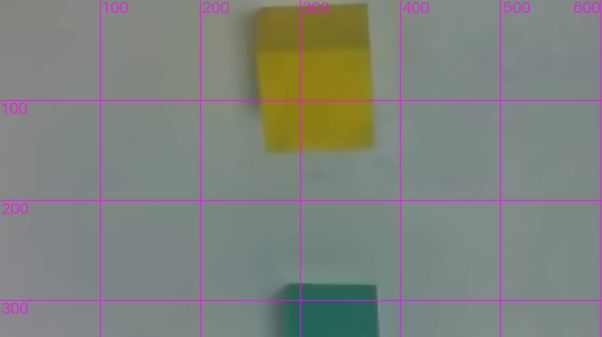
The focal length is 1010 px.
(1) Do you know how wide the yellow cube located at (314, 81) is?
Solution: 3.9 cm.
